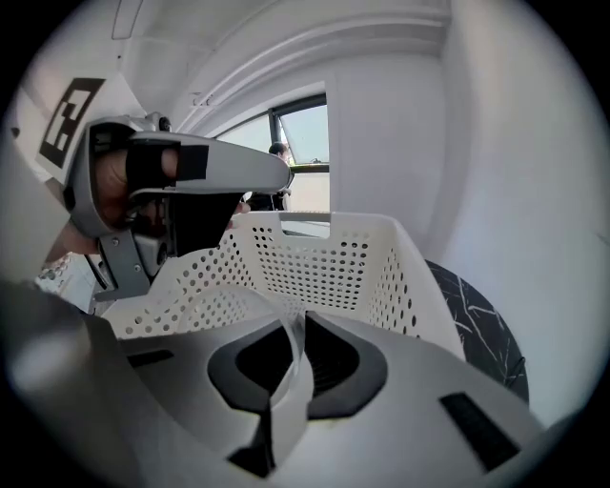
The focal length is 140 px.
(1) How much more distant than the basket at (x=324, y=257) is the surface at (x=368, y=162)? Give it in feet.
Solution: The surface at (x=368, y=162) is 3.1 feet farther back.
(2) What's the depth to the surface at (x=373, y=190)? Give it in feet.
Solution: It's about 4.3 feet away.
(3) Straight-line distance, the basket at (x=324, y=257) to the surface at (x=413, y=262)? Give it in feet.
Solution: Estimated: 0.5 feet.
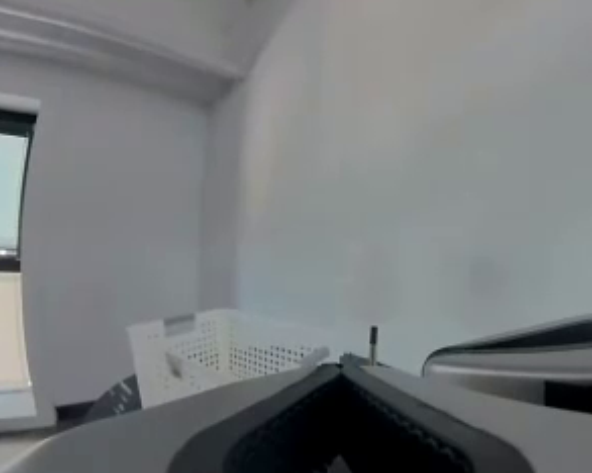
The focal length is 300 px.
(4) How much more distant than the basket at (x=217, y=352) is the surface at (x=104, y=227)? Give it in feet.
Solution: The surface at (x=104, y=227) is 3.1 feet farther back.
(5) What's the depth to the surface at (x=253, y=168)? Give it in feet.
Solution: It's about 4.9 feet away.
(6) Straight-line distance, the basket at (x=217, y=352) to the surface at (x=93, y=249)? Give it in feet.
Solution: Estimated: 4.4 feet.
